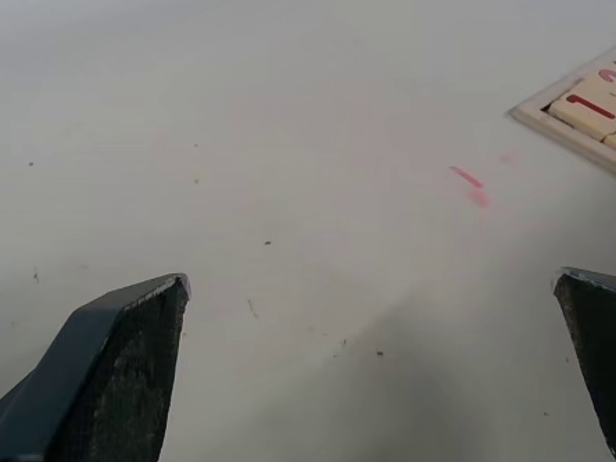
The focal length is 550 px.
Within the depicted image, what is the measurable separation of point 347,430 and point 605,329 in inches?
2.44

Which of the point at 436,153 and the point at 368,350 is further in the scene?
the point at 436,153

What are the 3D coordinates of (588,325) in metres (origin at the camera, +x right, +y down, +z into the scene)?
(0.048, 0.016, 0.091)

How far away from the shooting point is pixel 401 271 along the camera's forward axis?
0.161 m

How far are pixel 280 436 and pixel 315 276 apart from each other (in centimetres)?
4.9

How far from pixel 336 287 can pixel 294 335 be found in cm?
2.0

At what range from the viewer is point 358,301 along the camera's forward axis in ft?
0.497

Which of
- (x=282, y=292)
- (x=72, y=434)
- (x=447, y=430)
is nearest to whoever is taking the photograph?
(x=72, y=434)

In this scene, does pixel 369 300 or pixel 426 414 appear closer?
pixel 426 414

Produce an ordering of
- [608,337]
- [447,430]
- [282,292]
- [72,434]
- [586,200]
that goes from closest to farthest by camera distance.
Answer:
1. [72,434]
2. [608,337]
3. [447,430]
4. [282,292]
5. [586,200]

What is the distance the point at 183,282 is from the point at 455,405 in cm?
7.3

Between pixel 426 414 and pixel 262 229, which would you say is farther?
pixel 262 229

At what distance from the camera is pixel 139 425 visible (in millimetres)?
77

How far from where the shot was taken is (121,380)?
2.82 inches

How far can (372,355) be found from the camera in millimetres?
139

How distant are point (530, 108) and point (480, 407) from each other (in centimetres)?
15.5

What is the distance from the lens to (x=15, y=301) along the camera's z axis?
0.457 ft

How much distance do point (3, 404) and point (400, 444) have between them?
0.282 feet

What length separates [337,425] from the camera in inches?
4.91

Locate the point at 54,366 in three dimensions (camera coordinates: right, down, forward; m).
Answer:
(-0.030, 0.016, 0.065)

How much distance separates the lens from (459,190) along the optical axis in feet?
0.633

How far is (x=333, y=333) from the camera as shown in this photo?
0.143 m

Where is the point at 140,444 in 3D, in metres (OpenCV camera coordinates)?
(-0.024, 0.030, 0.077)
